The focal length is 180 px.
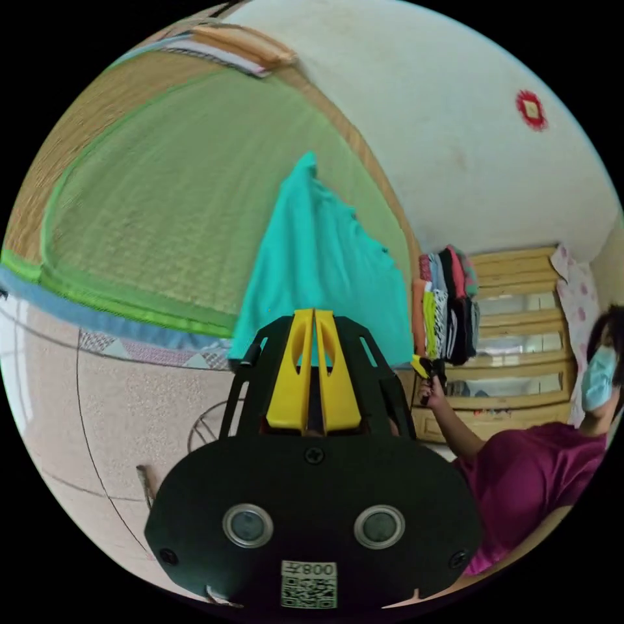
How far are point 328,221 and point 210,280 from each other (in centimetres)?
36.4

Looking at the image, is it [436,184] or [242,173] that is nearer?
[242,173]

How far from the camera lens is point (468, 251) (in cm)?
189.6

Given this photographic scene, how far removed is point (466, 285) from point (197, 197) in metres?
2.15

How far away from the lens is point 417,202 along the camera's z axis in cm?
139.8

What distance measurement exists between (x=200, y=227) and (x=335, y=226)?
372 mm

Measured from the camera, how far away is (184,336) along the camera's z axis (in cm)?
24.0

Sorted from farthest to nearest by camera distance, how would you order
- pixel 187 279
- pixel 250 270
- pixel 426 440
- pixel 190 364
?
pixel 426 440 > pixel 190 364 > pixel 250 270 > pixel 187 279

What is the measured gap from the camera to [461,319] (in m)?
1.44

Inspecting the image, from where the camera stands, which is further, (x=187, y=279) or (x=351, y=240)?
(x=351, y=240)

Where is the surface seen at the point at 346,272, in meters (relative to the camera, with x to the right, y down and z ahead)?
(0.093, -0.130, 0.515)

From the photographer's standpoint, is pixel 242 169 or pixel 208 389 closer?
pixel 242 169

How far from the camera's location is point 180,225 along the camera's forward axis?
0.705 feet

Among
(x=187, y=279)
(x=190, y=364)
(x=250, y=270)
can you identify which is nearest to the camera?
(x=187, y=279)

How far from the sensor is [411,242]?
62.16 inches

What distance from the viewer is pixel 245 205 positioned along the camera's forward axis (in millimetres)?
309

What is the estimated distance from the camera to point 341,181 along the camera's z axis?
0.61 m

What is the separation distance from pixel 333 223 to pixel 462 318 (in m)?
1.70

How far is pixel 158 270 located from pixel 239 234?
15.7cm

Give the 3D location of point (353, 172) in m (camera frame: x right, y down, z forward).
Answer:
(0.189, -0.698, 0.707)

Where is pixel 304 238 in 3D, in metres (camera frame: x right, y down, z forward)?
(-0.020, -0.165, 0.363)

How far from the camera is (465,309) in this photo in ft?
4.68

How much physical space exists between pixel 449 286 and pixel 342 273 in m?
1.73
